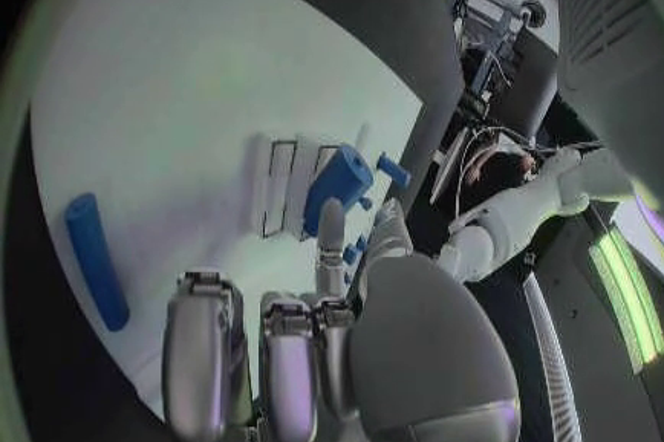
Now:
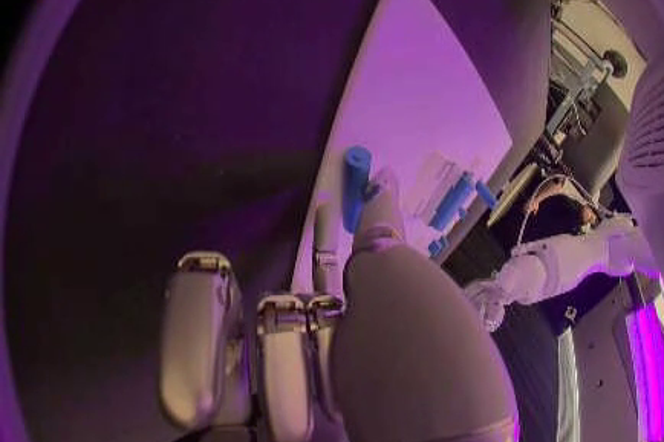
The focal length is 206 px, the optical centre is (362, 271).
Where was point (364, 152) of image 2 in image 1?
[90, 213]
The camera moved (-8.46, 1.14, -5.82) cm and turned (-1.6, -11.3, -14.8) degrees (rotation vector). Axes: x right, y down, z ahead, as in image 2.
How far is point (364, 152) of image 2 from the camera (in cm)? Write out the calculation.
Same point in image 1: (90, 213)
Lens distortion: too large to triangulate
Depth by eye ≈ 10.8 cm
